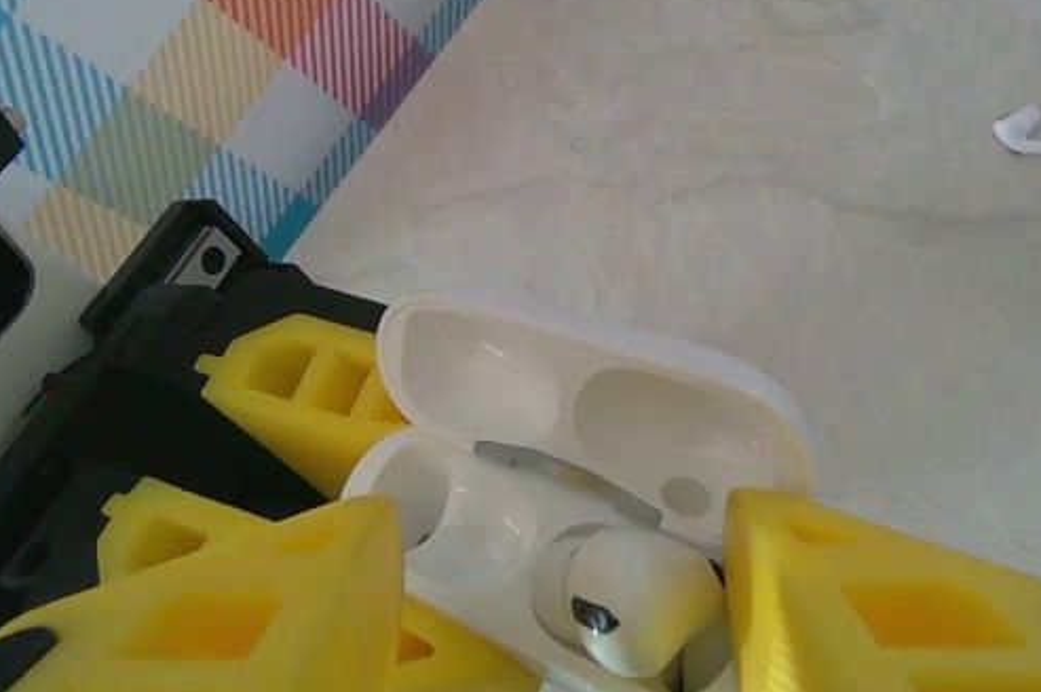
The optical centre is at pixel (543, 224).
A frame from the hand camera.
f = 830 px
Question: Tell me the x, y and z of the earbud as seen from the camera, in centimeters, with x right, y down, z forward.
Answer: (1.0, 3.9, 8.7)

